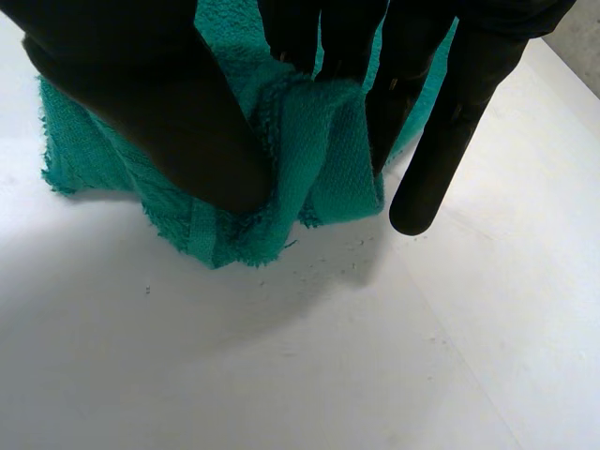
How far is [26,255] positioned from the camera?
0.110 m

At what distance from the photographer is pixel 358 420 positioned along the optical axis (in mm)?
123

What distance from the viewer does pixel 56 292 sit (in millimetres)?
109

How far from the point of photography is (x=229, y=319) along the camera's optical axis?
122mm

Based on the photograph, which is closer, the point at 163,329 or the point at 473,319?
the point at 163,329

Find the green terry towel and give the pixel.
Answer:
[319, 159]

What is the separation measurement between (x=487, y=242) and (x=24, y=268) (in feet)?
0.641

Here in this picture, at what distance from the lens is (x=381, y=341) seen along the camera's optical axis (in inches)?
5.40

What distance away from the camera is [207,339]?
4.62 inches

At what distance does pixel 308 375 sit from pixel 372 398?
0.025 m

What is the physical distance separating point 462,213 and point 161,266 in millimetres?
151

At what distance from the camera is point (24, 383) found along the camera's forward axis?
100mm

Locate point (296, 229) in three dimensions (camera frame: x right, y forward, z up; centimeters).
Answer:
(0.0, 14.3, -0.3)

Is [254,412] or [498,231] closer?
[254,412]

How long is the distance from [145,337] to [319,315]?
0.058 m

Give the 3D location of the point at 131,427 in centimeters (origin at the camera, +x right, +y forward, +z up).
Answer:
(-4.6, 10.3, -5.8)

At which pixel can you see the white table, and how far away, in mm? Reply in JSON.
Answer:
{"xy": [328, 356], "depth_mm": 128}

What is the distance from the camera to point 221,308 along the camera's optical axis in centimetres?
12.2
